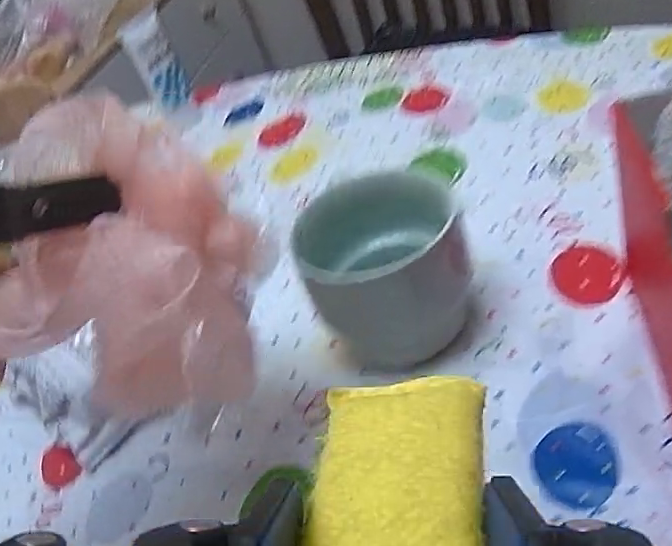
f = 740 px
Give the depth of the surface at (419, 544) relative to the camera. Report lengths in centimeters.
about 11.9 cm
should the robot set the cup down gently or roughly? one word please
gently
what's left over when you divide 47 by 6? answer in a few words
5 left over
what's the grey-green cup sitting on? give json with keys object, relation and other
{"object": "grey-green cup", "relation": "on", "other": "table with a spotted cover"}
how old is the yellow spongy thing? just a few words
can't tell from the photo
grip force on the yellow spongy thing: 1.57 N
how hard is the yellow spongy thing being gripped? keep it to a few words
1.57 N
